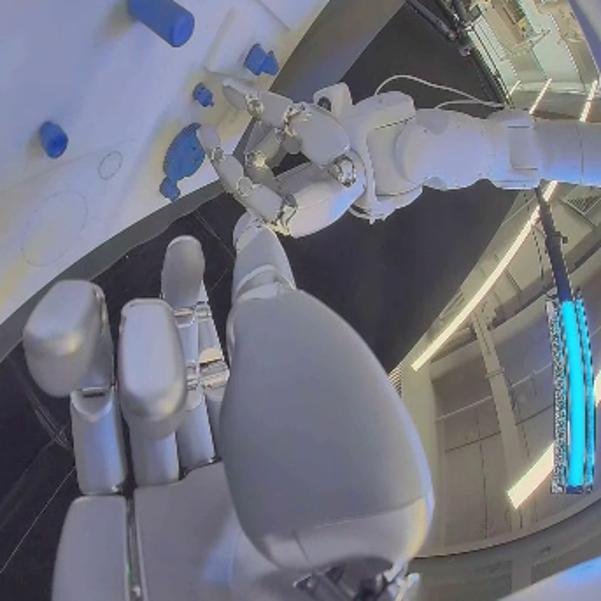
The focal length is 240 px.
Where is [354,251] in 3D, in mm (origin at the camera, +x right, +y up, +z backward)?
(219, 157, -938)

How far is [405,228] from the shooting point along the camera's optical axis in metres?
0.899

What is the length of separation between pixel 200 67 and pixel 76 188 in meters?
0.136

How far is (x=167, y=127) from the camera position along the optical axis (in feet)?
0.592

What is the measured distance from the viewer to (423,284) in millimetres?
985

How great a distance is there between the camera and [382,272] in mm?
979

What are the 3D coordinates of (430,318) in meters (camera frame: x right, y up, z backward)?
(0.618, -0.059, -1.047)

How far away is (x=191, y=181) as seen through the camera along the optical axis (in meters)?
0.313

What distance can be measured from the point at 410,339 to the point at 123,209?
118.3cm

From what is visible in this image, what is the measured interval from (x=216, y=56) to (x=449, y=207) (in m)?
0.966

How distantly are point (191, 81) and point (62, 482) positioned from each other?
0.854 meters

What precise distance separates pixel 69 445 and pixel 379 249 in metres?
1.247

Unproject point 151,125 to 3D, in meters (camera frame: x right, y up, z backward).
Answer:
(-0.125, 0.128, -0.160)

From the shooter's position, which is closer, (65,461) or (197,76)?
(197,76)

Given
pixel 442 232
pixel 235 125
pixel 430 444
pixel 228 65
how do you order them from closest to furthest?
pixel 228 65
pixel 235 125
pixel 442 232
pixel 430 444

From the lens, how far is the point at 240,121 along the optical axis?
312 millimetres

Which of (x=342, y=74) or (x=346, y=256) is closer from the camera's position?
(x=342, y=74)

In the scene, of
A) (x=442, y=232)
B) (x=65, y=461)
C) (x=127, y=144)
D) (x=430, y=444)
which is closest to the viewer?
(x=127, y=144)

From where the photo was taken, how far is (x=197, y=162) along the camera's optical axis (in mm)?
242

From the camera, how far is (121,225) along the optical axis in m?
0.215

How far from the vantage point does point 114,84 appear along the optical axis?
99 mm

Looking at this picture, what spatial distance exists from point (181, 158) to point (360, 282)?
863 millimetres

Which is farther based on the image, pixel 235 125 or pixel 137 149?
pixel 235 125
